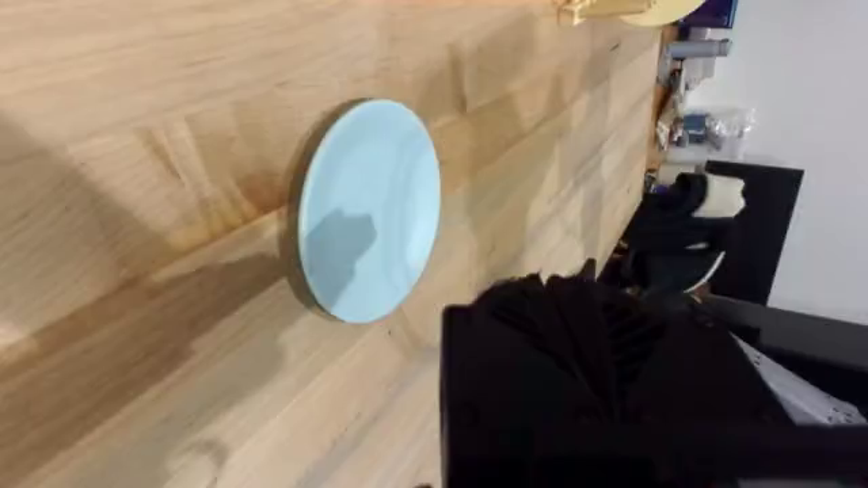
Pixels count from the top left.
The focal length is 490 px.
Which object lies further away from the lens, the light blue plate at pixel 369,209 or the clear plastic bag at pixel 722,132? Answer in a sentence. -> The clear plastic bag, it's more distant.
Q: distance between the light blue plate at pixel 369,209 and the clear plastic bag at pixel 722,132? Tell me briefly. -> Just about 2552 mm.
